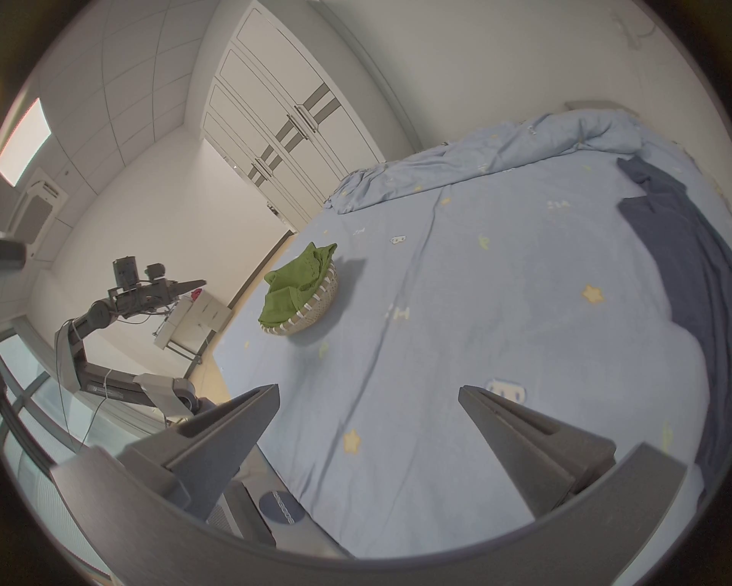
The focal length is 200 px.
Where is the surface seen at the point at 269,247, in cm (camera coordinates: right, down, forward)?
(-161.7, -78.2, 311.4)

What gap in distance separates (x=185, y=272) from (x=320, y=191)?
7.722 feet

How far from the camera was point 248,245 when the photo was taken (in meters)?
2.841

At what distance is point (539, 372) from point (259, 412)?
0.290 metres

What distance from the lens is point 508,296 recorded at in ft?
0.888

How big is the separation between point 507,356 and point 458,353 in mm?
69

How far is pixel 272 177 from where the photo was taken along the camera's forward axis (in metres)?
1.690

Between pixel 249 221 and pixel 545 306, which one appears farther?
pixel 249 221

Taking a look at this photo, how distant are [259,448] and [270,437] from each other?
45mm

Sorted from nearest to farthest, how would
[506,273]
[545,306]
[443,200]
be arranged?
[545,306]
[506,273]
[443,200]

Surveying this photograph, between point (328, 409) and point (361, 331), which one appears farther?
point (361, 331)

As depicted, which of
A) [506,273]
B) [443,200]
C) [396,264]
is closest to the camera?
[506,273]

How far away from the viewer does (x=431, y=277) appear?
0.387 meters

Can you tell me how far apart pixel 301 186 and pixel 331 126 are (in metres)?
0.717

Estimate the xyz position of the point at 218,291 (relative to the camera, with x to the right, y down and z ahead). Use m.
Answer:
(-2.220, -0.034, 2.568)

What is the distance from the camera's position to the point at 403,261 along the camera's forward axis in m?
0.466

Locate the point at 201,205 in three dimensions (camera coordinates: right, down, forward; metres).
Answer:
(-2.411, -1.291, 2.241)

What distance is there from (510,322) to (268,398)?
30.5 centimetres

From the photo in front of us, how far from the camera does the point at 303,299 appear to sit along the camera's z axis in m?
0.439

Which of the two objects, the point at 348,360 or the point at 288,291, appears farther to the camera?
the point at 288,291

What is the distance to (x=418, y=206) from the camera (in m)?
0.595

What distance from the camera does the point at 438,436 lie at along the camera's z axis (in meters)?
0.210

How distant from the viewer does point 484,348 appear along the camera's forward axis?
0.812 ft
